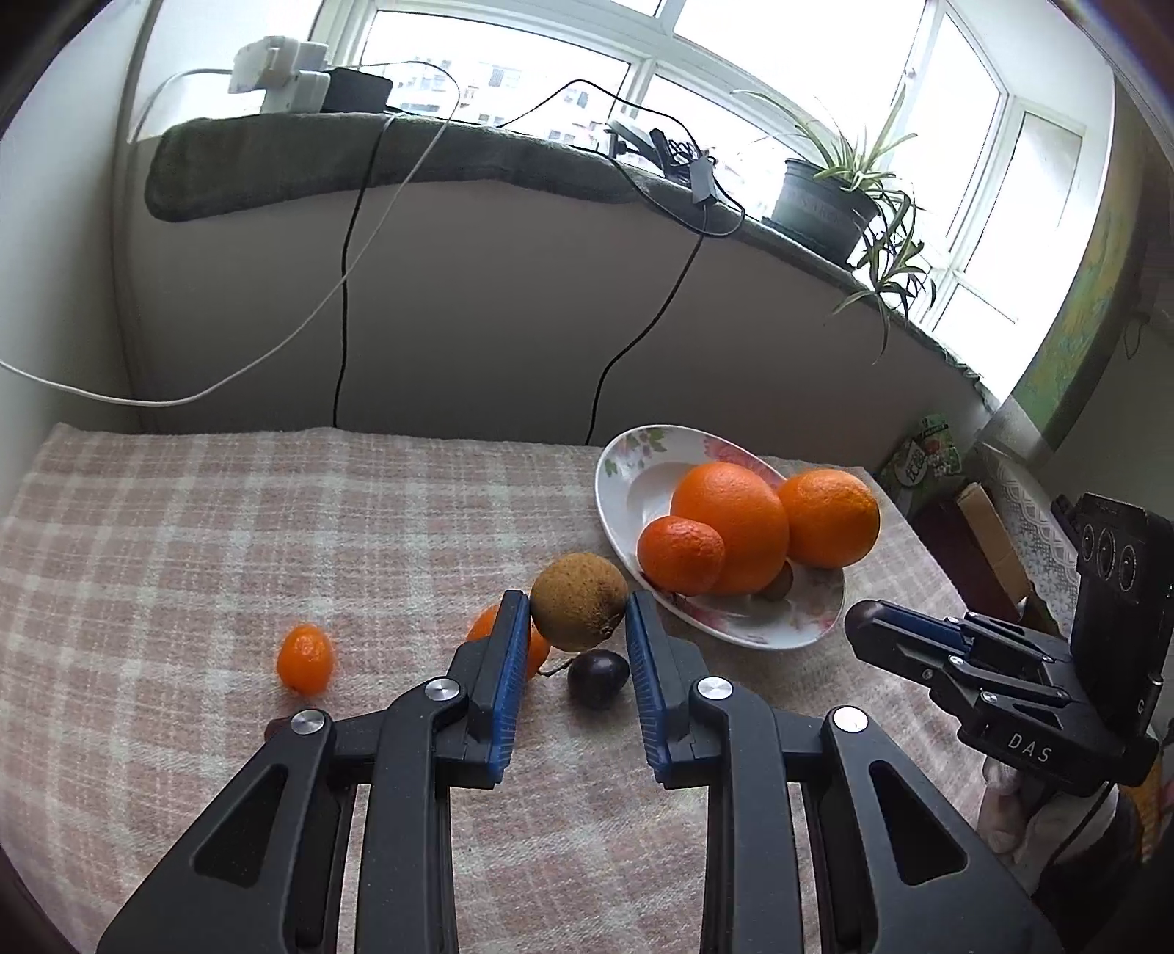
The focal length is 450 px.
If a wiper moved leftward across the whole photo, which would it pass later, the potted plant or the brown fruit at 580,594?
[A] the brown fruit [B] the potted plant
[A]
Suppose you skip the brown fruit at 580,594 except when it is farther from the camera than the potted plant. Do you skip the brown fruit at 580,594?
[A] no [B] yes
[B]
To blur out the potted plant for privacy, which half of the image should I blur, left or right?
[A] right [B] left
[A]
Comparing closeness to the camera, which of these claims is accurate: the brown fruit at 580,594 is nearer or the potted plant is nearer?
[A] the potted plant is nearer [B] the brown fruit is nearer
[B]
